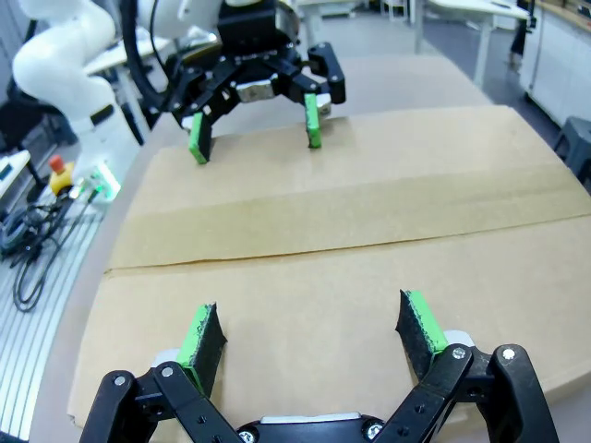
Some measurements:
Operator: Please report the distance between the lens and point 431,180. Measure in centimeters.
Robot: Point 431,180 has a depth from the camera of 21.0 centimeters.
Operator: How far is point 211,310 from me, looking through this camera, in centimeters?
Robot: Point 211,310 is at a depth of 12.9 centimeters.
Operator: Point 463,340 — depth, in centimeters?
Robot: Seen from the camera, point 463,340 lies at a depth of 9.9 centimeters.
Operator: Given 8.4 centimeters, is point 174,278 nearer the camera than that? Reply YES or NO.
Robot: NO
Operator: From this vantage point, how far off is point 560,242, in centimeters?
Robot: Point 560,242 has a depth from the camera of 15.2 centimeters.
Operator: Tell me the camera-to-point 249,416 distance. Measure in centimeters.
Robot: Point 249,416 has a depth from the camera of 11.9 centimeters.
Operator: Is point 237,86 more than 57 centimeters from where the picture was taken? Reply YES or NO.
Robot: NO
